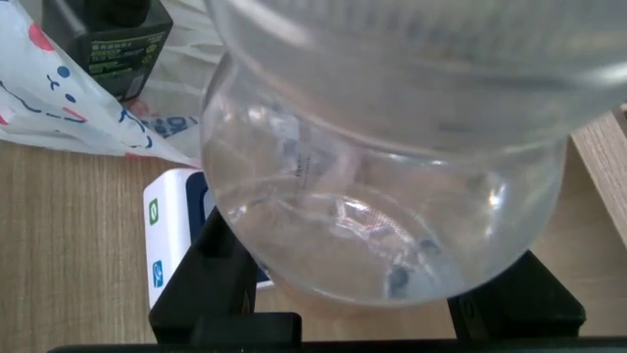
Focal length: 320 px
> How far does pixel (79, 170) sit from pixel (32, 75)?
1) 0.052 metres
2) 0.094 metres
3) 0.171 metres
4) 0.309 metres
2) 0.094 metres
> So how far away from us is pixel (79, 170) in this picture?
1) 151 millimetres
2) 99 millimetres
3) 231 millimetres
3) 231 millimetres
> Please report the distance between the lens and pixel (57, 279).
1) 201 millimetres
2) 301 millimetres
1) 201 millimetres
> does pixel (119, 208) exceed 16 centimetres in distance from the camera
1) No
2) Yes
2) Yes
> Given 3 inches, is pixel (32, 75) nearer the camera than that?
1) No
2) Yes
1) No
